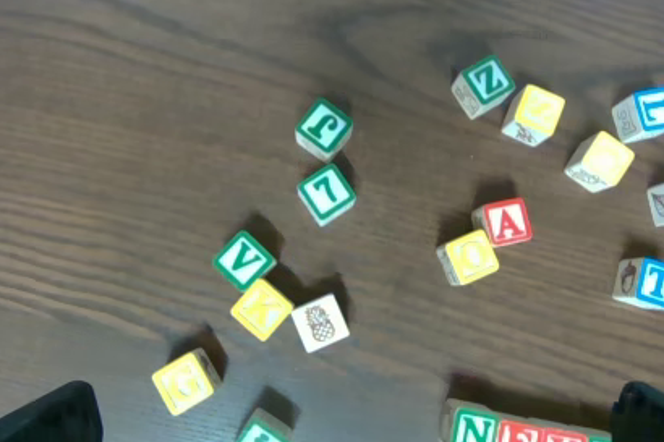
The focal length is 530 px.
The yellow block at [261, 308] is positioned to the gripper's left.
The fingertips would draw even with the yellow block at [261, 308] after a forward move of 214 mm.
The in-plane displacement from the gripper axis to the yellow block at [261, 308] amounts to 57 mm left and 126 mm down.
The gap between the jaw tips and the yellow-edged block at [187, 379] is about 269 mm.
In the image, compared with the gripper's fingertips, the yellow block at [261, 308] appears higher.
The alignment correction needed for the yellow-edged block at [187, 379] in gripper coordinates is 104 mm left and 163 mm down.
